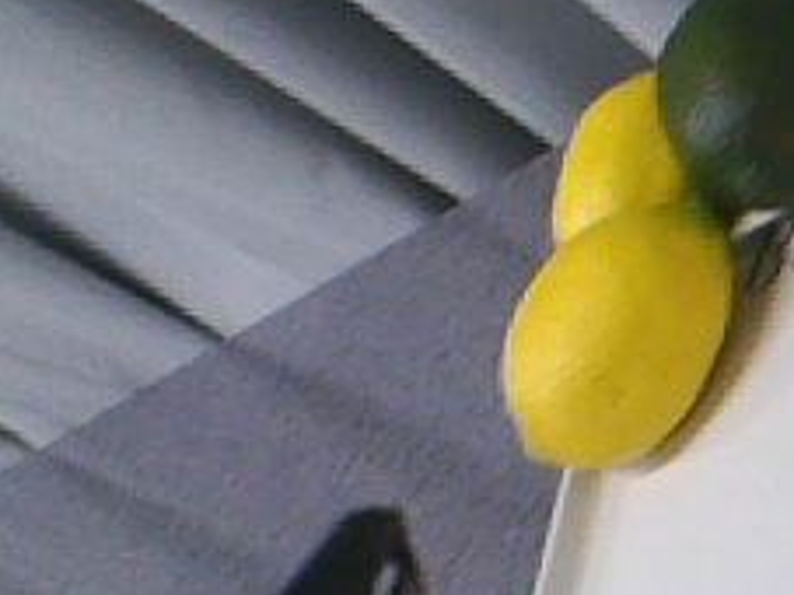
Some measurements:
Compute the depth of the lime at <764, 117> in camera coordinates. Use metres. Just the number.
0.518
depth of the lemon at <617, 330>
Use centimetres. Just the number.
51.1
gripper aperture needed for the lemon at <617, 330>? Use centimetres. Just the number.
6.0
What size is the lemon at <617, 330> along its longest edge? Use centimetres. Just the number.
8.4
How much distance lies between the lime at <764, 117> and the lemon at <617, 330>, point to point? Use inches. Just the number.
3.1
